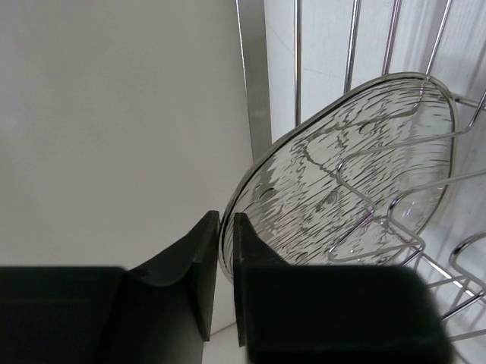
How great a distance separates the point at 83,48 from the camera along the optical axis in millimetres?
298

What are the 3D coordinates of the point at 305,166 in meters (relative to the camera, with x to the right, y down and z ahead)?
(0.035, -0.009, 0.152)

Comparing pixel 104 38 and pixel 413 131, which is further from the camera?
pixel 104 38

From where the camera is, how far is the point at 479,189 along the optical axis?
17.4 cm

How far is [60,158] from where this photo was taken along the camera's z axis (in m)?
0.345

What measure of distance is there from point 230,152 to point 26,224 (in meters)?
0.282

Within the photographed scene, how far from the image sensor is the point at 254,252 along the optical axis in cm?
9.2

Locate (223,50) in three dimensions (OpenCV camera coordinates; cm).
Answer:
(-1.7, -16.4, 36.1)

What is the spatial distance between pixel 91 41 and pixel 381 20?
0.873 ft

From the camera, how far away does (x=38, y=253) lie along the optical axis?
0.397 metres

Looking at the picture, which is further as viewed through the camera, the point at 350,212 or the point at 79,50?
the point at 79,50

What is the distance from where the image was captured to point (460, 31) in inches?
6.08

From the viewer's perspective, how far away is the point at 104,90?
12.89 inches

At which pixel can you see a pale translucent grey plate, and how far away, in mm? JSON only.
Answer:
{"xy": [357, 182], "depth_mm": 173}

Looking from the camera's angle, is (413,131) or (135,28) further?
(135,28)

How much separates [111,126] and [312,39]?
0.791ft

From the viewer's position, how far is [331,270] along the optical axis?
0.034 meters

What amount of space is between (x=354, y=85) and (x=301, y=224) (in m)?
0.131
